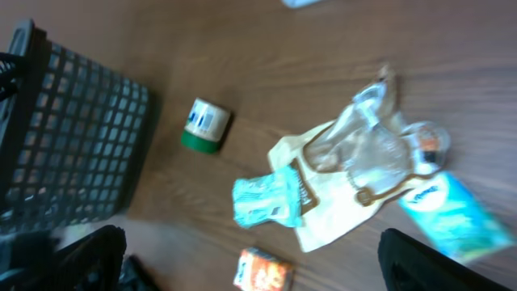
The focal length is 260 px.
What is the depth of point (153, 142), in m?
0.648
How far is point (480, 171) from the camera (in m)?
0.248
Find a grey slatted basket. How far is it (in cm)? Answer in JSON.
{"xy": [76, 111], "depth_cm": 50.7}
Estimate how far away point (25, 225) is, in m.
0.508
